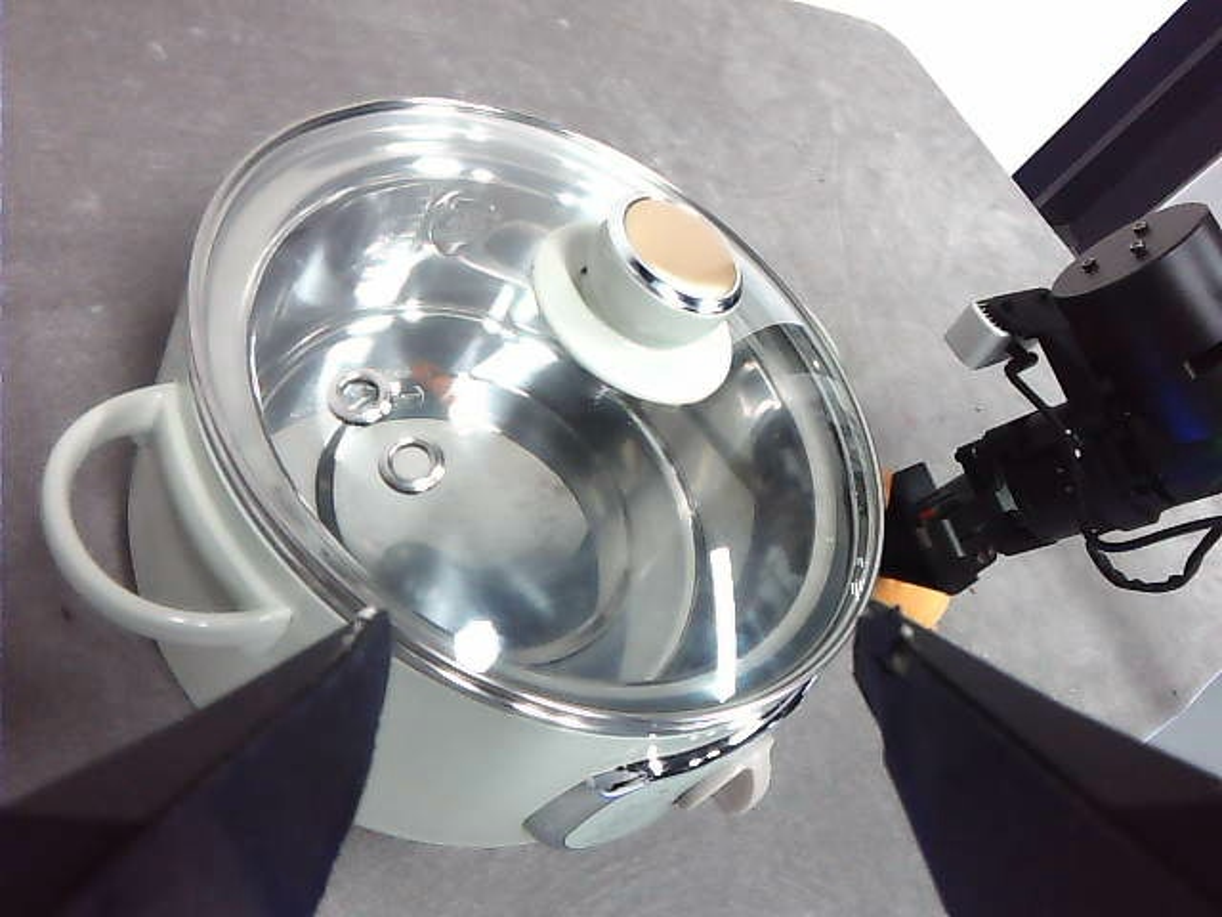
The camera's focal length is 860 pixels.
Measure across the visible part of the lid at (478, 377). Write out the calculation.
Real span ≈ 23.3 cm
Edge pixels: (228, 181), (831, 653)
Apparent span = √((831 - 228)² + (653 - 181)²) = 766 px
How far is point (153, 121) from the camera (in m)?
0.436
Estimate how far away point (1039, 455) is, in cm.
39.7
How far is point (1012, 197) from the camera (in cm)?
97.9
